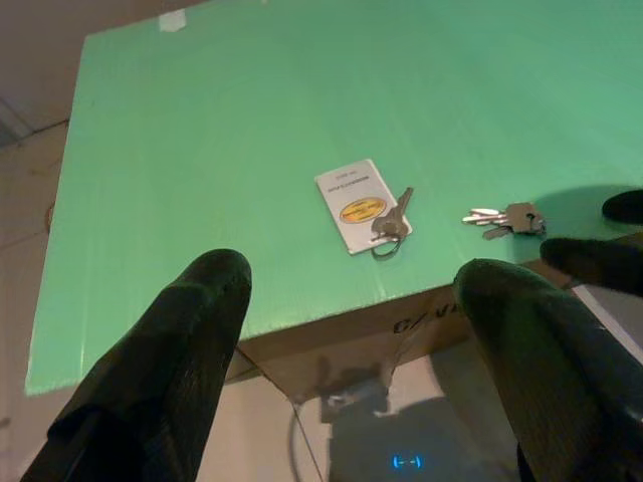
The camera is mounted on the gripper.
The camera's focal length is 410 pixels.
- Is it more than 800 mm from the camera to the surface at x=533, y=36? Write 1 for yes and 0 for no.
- 0
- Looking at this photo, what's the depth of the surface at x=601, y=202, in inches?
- About 11.7 in
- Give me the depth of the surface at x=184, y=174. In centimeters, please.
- About 36.4 cm
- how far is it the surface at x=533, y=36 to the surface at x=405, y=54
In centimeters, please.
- About 12.6 cm
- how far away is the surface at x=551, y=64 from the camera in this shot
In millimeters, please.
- About 369 mm
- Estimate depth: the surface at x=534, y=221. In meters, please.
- About 0.288 m
